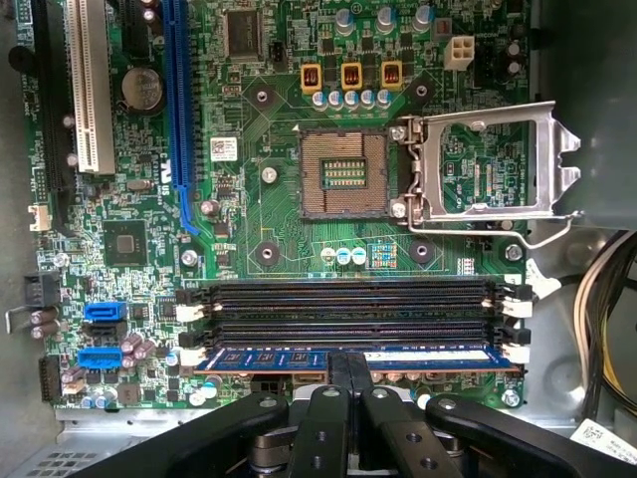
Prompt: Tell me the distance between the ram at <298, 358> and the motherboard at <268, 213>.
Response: About 7.0 centimetres.

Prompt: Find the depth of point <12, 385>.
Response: I'd say 19.0 centimetres.

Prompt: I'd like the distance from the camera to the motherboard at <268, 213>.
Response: That's 19.2 centimetres.

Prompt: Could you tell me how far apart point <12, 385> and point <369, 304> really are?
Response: Estimated: 17.9 centimetres.

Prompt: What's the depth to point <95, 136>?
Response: The depth is 17.8 centimetres.

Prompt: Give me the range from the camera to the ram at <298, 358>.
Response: About 18.0 centimetres from the camera.

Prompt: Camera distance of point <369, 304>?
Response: Its depth is about 18.9 centimetres.

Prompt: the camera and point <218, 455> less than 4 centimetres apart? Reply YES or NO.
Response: NO

